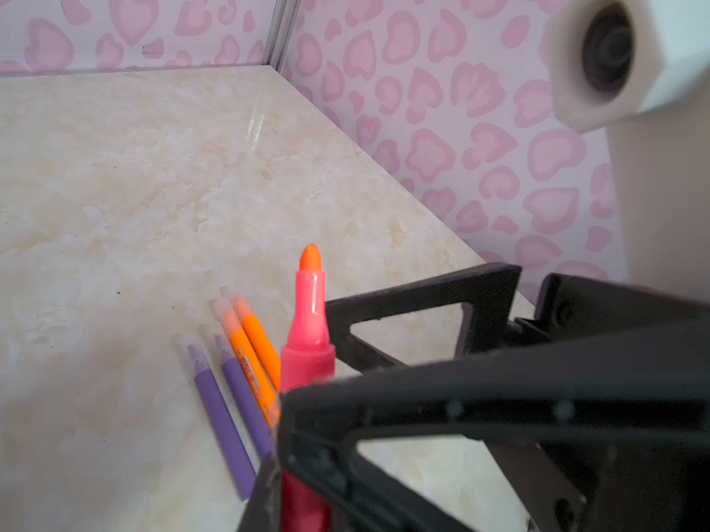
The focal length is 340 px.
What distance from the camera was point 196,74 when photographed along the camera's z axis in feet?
1.749

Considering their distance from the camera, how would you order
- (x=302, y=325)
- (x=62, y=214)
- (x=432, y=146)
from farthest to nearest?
1. (x=432, y=146)
2. (x=62, y=214)
3. (x=302, y=325)

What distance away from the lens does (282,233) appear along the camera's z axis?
0.411 metres

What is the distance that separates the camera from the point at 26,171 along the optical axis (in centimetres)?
28.8

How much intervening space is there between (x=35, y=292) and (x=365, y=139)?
0.596m

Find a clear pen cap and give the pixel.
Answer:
(188, 344)

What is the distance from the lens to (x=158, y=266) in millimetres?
302

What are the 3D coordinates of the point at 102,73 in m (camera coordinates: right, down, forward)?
(-0.346, -0.248, 0.424)

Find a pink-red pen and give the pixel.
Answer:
[307, 333]

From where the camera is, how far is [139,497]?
19.9cm

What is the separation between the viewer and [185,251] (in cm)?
32.7

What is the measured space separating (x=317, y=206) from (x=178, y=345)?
268 millimetres

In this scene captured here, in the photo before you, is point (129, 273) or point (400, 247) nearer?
point (129, 273)

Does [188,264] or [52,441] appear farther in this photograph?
[188,264]

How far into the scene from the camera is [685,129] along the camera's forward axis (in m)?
0.085

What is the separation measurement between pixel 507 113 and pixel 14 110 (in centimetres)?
65.1

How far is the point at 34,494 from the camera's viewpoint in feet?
0.567

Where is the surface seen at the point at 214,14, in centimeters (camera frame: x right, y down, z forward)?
(-23.9, -39.7, 55.5)

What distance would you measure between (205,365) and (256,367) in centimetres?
4.3
